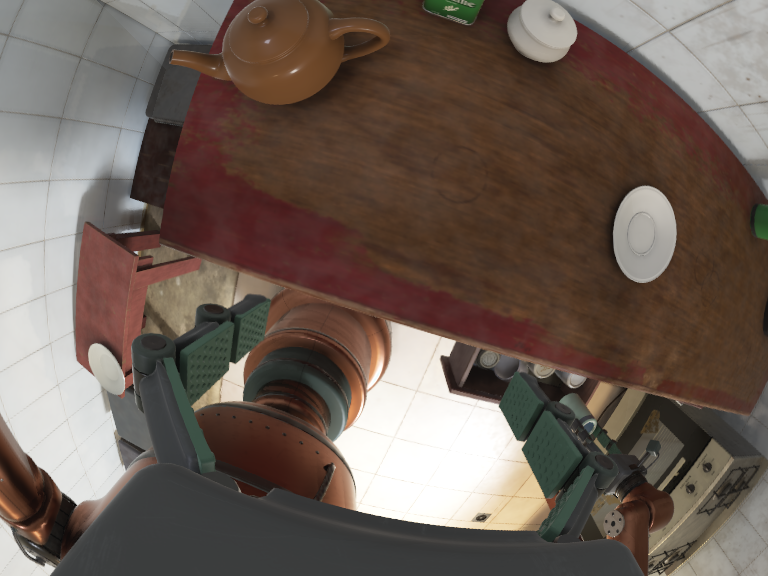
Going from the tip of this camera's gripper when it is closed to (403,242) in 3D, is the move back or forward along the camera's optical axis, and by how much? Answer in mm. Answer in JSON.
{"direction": "forward", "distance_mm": 240}

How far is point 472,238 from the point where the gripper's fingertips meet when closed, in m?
0.279

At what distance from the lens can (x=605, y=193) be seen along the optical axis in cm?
37.7

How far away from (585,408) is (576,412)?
2.6 centimetres

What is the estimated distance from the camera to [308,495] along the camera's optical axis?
366 mm

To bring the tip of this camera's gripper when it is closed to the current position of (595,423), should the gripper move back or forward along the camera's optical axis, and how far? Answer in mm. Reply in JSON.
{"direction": "forward", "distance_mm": 408}

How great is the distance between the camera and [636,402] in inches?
45.93

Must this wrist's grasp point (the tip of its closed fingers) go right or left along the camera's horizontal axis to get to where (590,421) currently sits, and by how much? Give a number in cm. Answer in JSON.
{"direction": "right", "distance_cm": 45.4}

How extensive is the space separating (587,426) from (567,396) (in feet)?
0.322

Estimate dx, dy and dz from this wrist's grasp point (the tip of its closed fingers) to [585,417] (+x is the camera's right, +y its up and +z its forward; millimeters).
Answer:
(445, -251, 416)

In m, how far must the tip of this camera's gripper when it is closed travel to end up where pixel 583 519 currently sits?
0.119

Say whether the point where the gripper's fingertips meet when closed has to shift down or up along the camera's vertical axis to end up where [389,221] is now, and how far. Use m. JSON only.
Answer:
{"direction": "up", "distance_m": 0.121}

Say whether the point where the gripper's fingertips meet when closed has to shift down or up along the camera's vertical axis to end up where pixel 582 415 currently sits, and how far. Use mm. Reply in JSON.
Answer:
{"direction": "down", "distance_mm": 249}

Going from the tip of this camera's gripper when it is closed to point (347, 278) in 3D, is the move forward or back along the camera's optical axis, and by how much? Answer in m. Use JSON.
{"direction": "forward", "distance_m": 0.254}

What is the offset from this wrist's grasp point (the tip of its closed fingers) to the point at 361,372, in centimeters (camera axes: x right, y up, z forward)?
(-6.7, -19.9, 71.3)

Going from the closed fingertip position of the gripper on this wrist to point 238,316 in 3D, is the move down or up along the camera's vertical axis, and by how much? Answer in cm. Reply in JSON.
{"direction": "up", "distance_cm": 2.5}

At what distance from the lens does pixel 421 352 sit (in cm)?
135.0

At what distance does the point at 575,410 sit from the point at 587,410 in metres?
0.030

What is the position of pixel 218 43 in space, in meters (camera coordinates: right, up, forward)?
(-0.243, 0.358, 0.333)

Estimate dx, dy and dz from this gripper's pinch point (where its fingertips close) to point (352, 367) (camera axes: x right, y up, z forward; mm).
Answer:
(-89, -179, 691)
